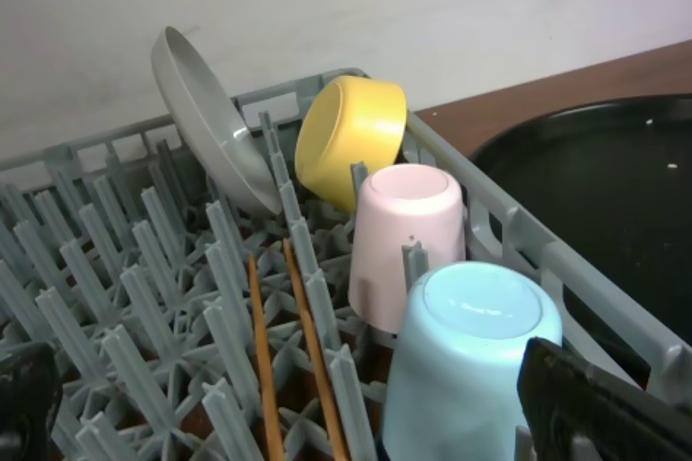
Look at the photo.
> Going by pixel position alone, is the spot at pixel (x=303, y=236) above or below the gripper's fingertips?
In the image, the spot at pixel (x=303, y=236) is above the gripper's fingertips.
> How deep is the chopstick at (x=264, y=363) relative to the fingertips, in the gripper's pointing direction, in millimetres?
I'd say 144 mm.
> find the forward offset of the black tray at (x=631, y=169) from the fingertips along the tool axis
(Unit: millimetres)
About 306 mm, forward only.
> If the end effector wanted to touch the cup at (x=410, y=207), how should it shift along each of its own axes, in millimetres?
The TCP reaches the cup at (x=410, y=207) after a tool-frame translation of 63 mm right, 43 mm down and 155 mm forward.
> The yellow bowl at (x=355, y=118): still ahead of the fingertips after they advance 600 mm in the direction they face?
no
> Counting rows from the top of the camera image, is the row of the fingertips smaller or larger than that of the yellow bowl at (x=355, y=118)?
The row number is larger for the fingertips.
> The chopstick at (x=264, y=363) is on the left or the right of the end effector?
I'd say left.
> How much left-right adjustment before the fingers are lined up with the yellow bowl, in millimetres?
47 mm right, approximately.
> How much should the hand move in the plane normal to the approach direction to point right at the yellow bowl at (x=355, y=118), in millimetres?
The gripper should go 47 mm right and 30 mm down.
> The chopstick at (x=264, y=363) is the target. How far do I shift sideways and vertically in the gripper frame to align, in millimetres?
The alignment correction needed for the chopstick at (x=264, y=363) in the tool frame is 17 mm left and 145 mm down.
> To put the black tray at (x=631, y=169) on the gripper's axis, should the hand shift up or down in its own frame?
In gripper coordinates, pointing straight at the black tray at (x=631, y=169) requires the gripper to move down.
